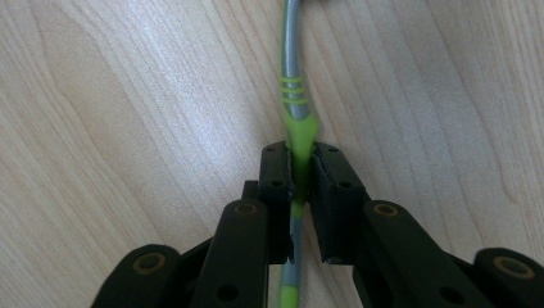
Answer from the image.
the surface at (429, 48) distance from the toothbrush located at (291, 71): 49 millimetres
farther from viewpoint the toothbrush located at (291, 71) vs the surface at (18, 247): the surface at (18, 247)
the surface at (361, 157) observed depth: 108 millimetres
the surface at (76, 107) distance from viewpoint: 106 millimetres
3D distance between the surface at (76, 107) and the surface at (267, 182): 84 millimetres
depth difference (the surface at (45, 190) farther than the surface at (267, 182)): 40 millimetres
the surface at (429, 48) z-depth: 97 millimetres
